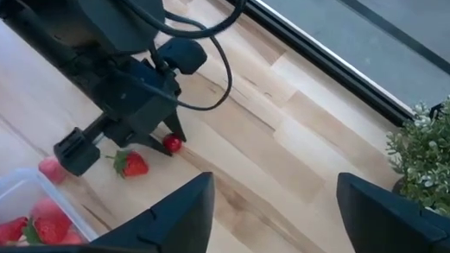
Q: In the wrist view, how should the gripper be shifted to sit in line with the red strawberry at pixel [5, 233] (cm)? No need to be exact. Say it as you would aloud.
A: left: twenty-seven centimetres; down: fourteen centimetres
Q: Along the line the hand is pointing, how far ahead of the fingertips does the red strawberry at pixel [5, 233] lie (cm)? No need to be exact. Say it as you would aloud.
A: fourteen centimetres
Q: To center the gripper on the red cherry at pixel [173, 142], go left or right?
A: left
